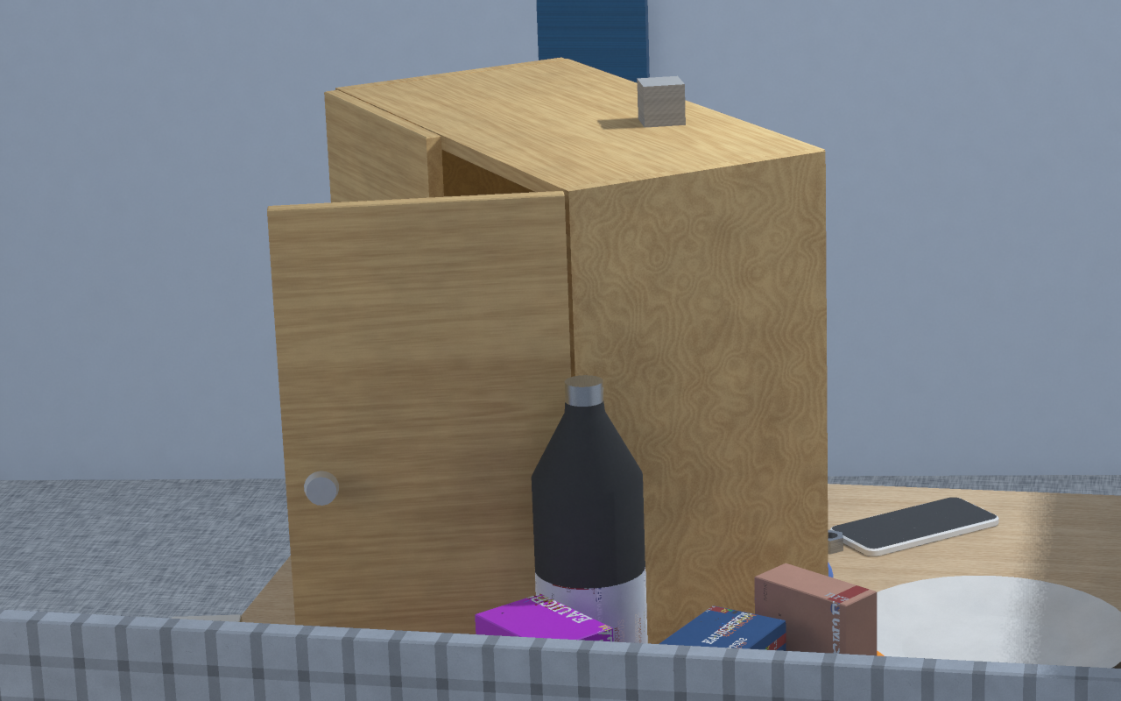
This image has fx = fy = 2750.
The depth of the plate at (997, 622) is 8.0 feet.
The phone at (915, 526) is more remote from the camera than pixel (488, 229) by 1.6 feet.
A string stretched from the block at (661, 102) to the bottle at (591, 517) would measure 1.4 feet.
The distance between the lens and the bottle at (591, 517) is 7.0 feet.
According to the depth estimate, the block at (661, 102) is 7.8 feet from the camera.
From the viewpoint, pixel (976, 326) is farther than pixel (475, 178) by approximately 8.3 feet.
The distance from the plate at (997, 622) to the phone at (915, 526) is 0.8 feet.
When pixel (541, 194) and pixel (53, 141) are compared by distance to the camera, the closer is pixel (541, 194).
